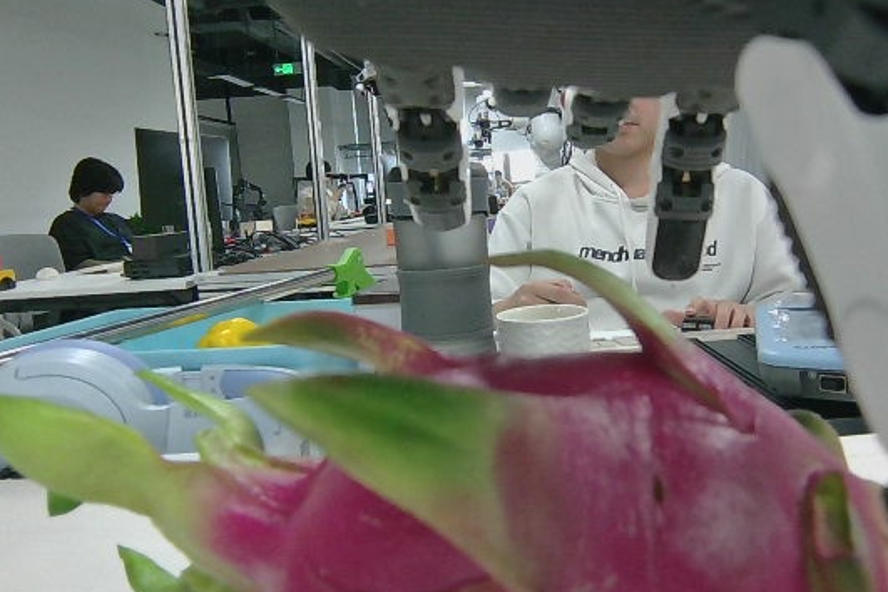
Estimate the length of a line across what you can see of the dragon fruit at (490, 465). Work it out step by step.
Actual span ≈ 17.4 cm
Edges: (15, 465), (845, 465)
Span in pixels = 845 - 15 = 830 px
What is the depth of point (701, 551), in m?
0.12
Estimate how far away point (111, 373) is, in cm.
40.7
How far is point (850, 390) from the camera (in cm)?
46.6
